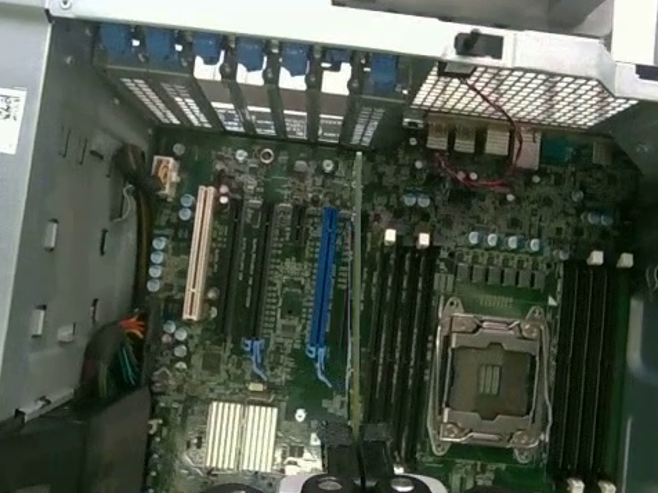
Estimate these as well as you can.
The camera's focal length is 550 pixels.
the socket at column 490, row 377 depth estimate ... 358 mm
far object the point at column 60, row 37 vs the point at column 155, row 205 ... the point at column 155, row 205
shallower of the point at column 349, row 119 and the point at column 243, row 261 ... the point at column 349, row 119
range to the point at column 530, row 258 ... 366 mm
